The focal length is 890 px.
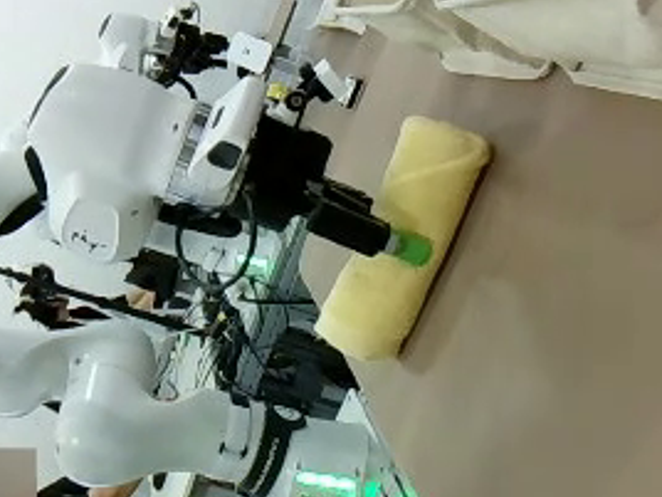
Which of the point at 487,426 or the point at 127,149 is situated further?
the point at 127,149

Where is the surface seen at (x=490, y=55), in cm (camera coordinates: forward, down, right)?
(76.0, -16.9, 13.7)

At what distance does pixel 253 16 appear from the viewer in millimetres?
4767

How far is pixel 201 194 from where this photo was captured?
2.307ft

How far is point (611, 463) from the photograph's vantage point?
0.447m

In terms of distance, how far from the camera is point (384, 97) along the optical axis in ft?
3.732

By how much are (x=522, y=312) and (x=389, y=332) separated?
7.71 inches

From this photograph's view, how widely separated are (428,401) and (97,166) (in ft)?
1.042

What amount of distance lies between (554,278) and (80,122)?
1.250ft

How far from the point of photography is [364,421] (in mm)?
1181

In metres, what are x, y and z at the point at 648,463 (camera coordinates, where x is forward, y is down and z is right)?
(0.419, 0.104, 0.159)

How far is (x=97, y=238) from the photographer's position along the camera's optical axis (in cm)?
68.4

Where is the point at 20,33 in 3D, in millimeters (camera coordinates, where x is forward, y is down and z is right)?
(4420, -1153, -1600)

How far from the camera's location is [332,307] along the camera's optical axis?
2.616ft

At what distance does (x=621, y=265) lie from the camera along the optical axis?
50.8cm

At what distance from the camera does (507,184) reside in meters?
0.701

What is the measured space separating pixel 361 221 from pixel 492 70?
0.629ft

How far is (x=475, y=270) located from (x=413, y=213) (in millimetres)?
87

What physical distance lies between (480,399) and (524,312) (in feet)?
0.225

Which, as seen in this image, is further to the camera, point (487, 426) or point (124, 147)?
point (124, 147)
